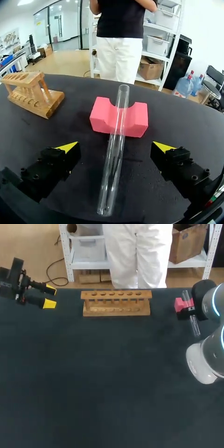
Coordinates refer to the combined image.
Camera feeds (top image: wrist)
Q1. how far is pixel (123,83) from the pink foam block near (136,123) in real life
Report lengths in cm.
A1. roughly 15.3 centimeters

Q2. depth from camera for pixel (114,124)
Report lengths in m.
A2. Around 0.139 meters.

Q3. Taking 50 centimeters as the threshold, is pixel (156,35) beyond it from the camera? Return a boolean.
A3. True

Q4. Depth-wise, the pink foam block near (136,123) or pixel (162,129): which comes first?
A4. The pink foam block near (136,123), by the look of it.

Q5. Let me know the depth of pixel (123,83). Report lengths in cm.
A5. Around 24.9 centimeters.

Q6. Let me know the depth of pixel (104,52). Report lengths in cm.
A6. Approximately 64.7 centimeters.

